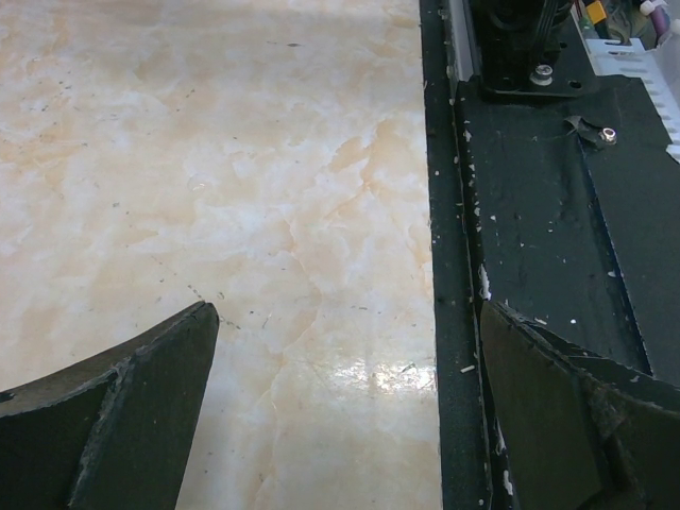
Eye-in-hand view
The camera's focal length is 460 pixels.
Q1. How far away does the surface at (291, 267) sit from the point where this was shot?
(A) 21 centimetres
(B) 39 centimetres
(C) 74 centimetres
A1. A

Q2. Where along the depth axis is the surface at (334, 32), counting from the camera?
(A) 18 centimetres
(B) 31 centimetres
A2. B

Q3. Would the surface at (337, 456) be more than 29 centimetres from the camera in this shot?
(A) No
(B) Yes
A3. A

Q4. I'm trying to figure out if the surface at (557, 215) or the surface at (238, 429) is closer to the camera. Which?
(A) the surface at (557, 215)
(B) the surface at (238, 429)
A4. B

Q5. From this vantage point, how far off is the surface at (126, 173)?
(A) 4 centimetres
(B) 7 centimetres
(C) 13 centimetres
(D) 24 centimetres
A5. D

Q6. Range to the surface at (676, 449)?
(A) 9 centimetres
(B) 6 centimetres
(C) 3 centimetres
(D) 4 centimetres
A6. B

Q7. how far is it the surface at (337, 456) to the surface at (126, 173)
(A) 33 centimetres
(B) 18 centimetres
A7. B

